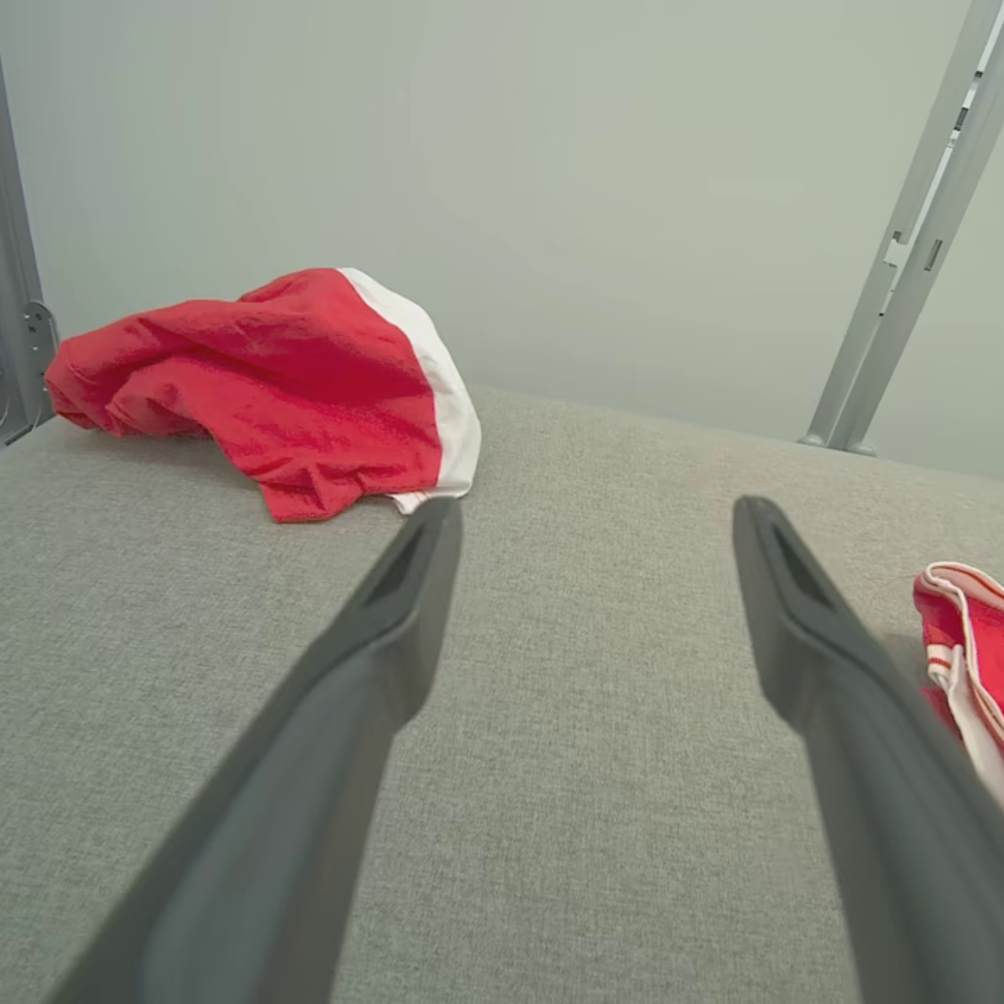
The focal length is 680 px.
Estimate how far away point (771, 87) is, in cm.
68.3
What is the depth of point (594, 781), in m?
0.249
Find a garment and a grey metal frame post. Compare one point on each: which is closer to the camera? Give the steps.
Garment: pixel (300, 371), depth ≈ 36.5 cm
Grey metal frame post: pixel (883, 322), depth ≈ 80.8 cm
Compare the depths: 36.5 < 80.8
Closer: garment
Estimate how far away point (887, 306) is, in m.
0.797
